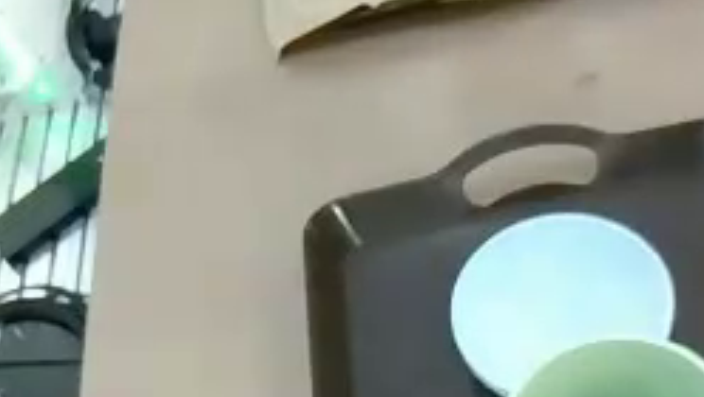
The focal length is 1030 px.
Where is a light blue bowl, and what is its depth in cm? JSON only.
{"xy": [557, 282], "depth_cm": 52.9}
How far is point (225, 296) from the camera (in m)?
0.67
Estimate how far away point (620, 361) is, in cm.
38.8
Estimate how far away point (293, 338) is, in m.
0.64
